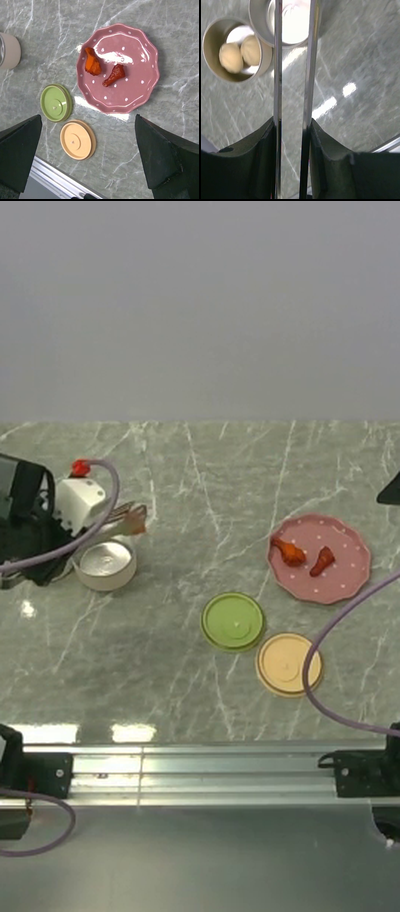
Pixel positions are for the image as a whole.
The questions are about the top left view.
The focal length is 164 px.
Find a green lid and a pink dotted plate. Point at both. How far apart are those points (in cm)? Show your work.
Green lid: pixel (56, 103), depth ≈ 46.9 cm
Pink dotted plate: pixel (139, 54), depth ≈ 33.8 cm
Gap in the image plane ≈ 22.9 cm
Depth gap = 46.9 − 33.8 = 13.1 cm
Straight-line distance = √(gap in the image plane² + depth gap²) = √(22.9² + 13.1²) = 26.4 cm
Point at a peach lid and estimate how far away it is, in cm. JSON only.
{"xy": [77, 139], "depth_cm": 44.4}
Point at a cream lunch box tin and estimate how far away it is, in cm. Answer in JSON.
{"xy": [3, 49], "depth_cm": 47.8}
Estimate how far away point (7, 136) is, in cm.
9.3
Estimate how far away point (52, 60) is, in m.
0.474
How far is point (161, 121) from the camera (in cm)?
34.1
